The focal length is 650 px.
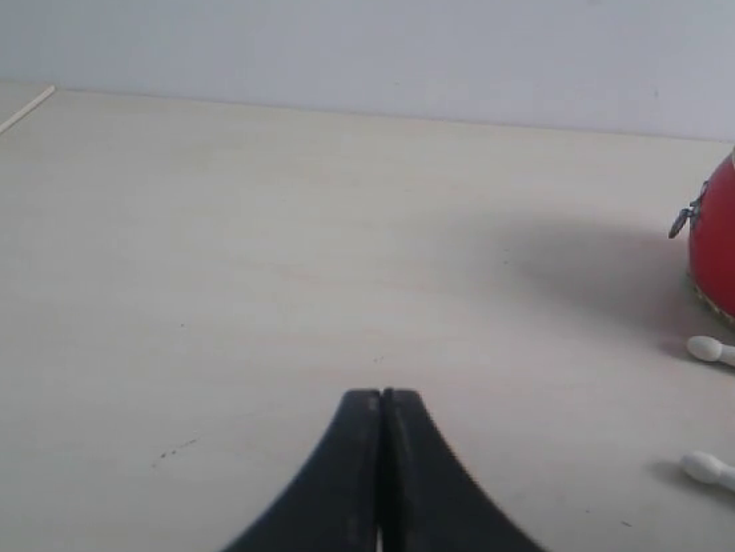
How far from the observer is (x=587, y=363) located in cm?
39.2

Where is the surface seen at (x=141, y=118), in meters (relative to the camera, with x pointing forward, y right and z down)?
(0.651, -0.222, -0.156)

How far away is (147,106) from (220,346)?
381mm

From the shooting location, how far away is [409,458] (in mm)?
91

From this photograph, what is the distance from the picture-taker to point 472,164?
1.969 ft

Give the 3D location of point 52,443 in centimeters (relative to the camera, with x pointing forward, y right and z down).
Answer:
(33.3, -15.6, 8.3)

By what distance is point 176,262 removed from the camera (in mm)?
459

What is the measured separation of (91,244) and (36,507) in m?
0.22

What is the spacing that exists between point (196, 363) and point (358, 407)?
29.1 cm

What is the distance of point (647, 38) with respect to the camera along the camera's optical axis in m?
0.61

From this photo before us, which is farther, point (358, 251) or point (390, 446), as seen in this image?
point (358, 251)

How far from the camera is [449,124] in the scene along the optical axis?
26.41 inches

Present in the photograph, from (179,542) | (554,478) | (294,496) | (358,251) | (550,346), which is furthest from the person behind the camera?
(358,251)

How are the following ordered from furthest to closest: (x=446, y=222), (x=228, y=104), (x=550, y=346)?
(x=228, y=104) > (x=446, y=222) > (x=550, y=346)

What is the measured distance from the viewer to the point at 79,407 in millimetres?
352

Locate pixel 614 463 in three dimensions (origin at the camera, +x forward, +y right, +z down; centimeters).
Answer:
(33.5, 12.6, 9.5)

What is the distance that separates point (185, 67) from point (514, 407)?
0.50 metres

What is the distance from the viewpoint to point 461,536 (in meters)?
0.07

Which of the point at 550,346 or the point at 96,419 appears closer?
the point at 96,419

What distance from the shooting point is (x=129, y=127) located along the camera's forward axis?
24.90 inches

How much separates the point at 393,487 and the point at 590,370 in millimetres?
325

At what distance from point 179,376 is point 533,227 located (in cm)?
29.2

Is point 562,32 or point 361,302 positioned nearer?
point 361,302
